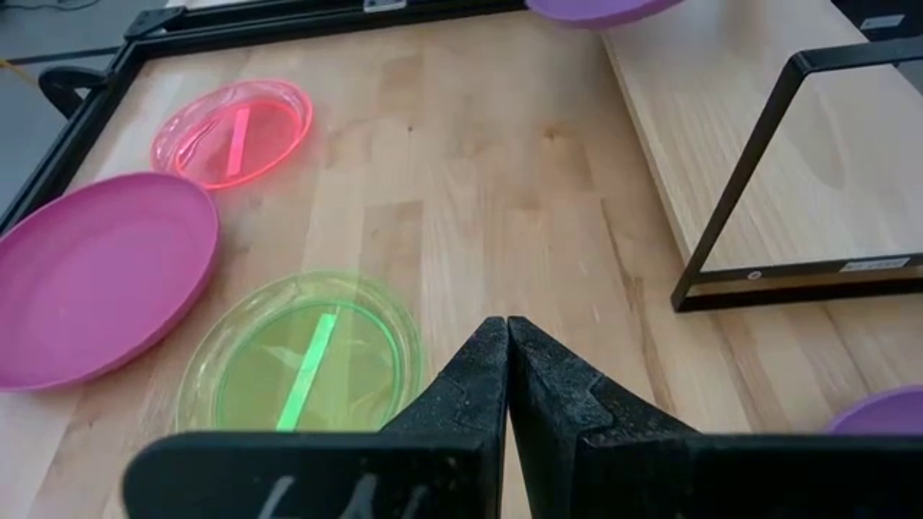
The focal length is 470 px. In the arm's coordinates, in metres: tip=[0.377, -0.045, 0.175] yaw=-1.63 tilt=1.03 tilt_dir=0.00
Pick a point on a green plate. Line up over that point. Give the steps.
Green plate: pixel (306, 365)
Spot straight below the gripper: (518, 506)
Offset right in the picture ≈ -0.134 m
Offset up in the picture ≈ 0.087 m
Picture right, in the arm's axes = (cos(yaw), sin(yaw)) = (cos(-1.63), sin(-1.63)) = (-0.059, -0.998)
Picture up, in the arm's axes = (-sin(yaw), cos(yaw)) = (0.998, -0.059)
Move = offset right × picture right + offset up × picture up = -0.134 × (-0.059, -0.998) + 0.087 × (0.998, -0.059) = (0.095, 0.129) m
Goal = tip + move = (0.377, -0.045) + (0.095, 0.129) = (0.472, 0.084) m
Length of the move = √(0.095² + 0.129²) = 0.160 m
Lined up to begin with (within 0.02 m)? 0.160 ≥ 0.02, so no
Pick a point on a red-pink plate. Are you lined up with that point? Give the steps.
Red-pink plate: pixel (107, 258)
Spot straight below the gripper: (518, 506)
Offset right in the picture ≈ -0.322 m
Offset up in the picture ≈ 0.186 m
Picture right, in the arm's axes = (cos(yaw), sin(yaw)) = (cos(-1.63), sin(-1.63)) = (-0.059, -0.998)
Picture up, in the arm's axes = (-sin(yaw), cos(yaw)) = (0.998, -0.059)
Move = offset right × picture right + offset up × picture up = -0.322 × (-0.059, -0.998) + 0.186 × (0.998, -0.059) = (0.205, 0.310) m
Goal = tip + move = (0.377, -0.045) + (0.205, 0.310) = (0.582, 0.265) m
Length of the move = √(0.205² + 0.310²) = 0.372 m
Lined up (within 0.02 m)? 0.372 ≥ 0.02, so no
